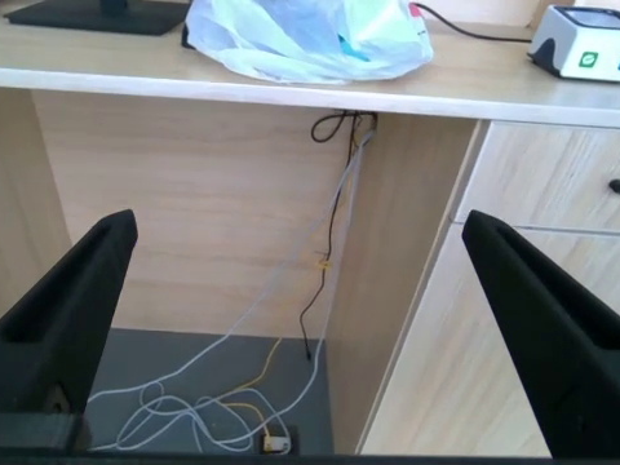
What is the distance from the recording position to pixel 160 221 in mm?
1030

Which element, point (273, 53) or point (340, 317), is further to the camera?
point (340, 317)

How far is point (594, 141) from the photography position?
46.8 cm

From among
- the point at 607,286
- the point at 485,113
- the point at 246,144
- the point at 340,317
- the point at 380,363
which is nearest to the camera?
the point at 485,113

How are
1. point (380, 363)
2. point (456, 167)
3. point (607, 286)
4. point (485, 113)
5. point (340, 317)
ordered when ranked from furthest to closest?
point (340, 317) → point (380, 363) → point (607, 286) → point (456, 167) → point (485, 113)

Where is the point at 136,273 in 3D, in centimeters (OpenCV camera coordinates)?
(-49.0, 11.6, 113.3)

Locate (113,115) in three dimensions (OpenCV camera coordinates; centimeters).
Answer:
(-42.4, -25.1, 86.4)

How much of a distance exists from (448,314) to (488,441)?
38.0 cm

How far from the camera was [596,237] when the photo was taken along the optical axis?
55.3cm

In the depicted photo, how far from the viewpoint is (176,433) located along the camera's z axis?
3.367 ft

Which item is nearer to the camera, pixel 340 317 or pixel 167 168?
pixel 167 168

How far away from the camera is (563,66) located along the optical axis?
20.67 inches

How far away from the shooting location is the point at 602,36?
20.18 inches

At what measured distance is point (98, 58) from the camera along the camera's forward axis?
1.440 feet

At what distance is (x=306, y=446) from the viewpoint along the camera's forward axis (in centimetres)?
105.6

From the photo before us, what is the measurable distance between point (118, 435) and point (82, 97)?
2.677ft

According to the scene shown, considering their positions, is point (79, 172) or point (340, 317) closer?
point (79, 172)

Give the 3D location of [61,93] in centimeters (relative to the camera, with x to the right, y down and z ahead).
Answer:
(-52.1, -29.1, 83.0)

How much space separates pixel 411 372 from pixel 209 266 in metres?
0.631

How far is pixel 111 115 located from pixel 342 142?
50.3 cm

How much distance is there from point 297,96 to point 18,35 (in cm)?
38.7

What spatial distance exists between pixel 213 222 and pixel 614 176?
2.614 ft

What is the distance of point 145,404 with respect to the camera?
1.062 m
